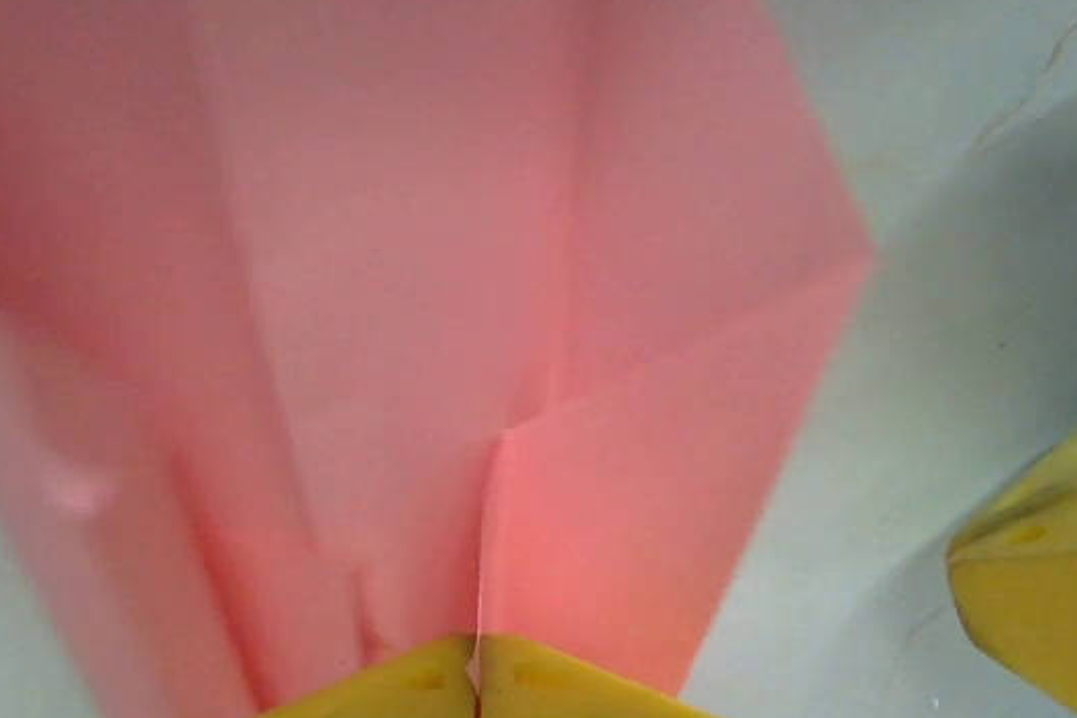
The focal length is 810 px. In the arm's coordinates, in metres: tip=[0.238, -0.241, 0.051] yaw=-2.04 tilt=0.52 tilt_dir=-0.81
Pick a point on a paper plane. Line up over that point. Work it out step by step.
Paper plane: pixel (425, 258)
Where the gripper would land: (437, 606)
Error right in the image ≈ -0.001 m
Error up in the image ≈ 0.055 m
Image right, in the arm's axes = (cos(yaw), sin(yaw)) = (cos(-2.04), sin(-2.04)) = (-0.452, -0.892)
Image up, in the arm's axes = (-sin(yaw), cos(yaw)) = (0.892, -0.452)
Move = error right × image right + error up × image up = -0.001 × (-0.452, -0.892) + 0.055 × (0.892, -0.452) = (0.050, -0.024) m
Goal = tip + move = (0.238, -0.241) + (0.050, -0.024) = (0.288, -0.265) m
Distance to move = √(0.050² + (-0.024)²) = 0.055 m
Lined up before the move (within 0.02 m)? 0.055 ≥ 0.02, so no
